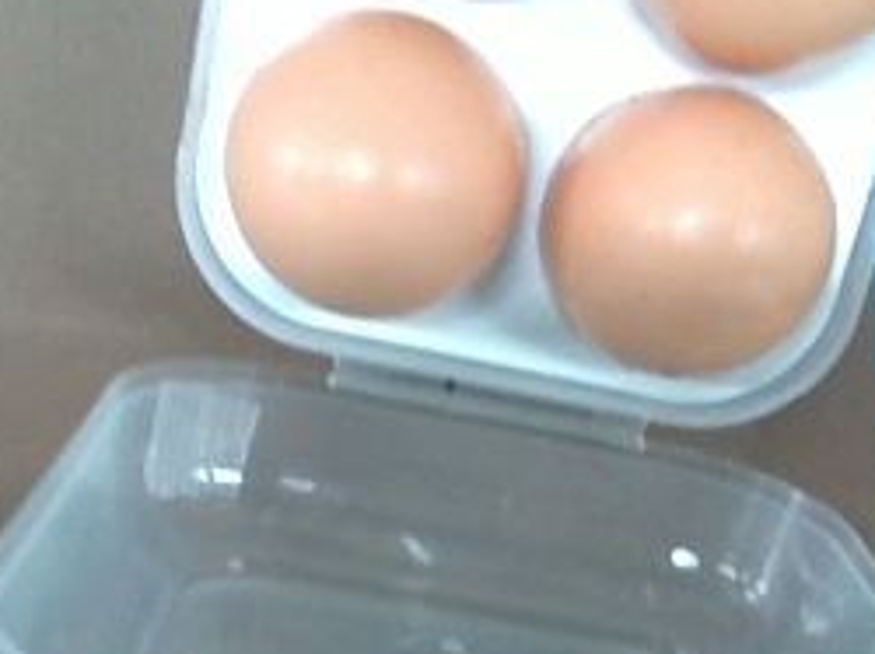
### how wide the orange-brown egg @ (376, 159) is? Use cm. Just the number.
4.0

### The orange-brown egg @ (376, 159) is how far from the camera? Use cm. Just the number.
17.5

